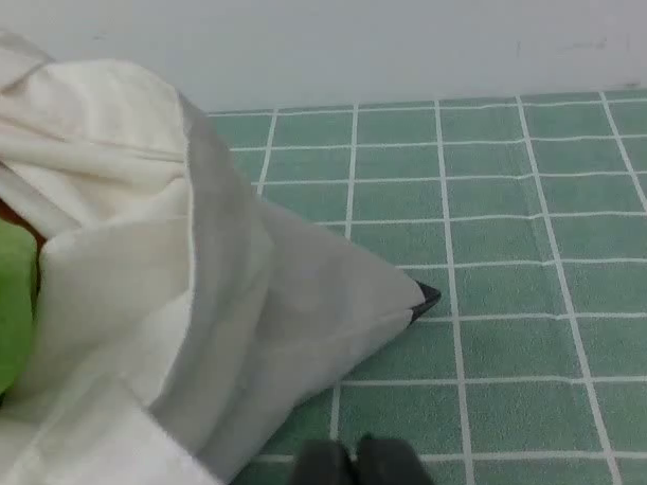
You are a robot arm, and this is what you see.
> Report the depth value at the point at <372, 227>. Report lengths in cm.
Approximately 47.3 cm.
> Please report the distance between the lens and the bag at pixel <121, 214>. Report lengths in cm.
It's 27.0 cm away.
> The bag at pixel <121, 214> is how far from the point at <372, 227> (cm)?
It's about 21.9 cm.
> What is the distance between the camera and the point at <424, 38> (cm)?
The camera is 55.7 cm from the point at <424, 38>.
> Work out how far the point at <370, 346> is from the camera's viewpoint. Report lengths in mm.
Close to 353 mm.
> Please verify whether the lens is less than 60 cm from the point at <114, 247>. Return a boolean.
true
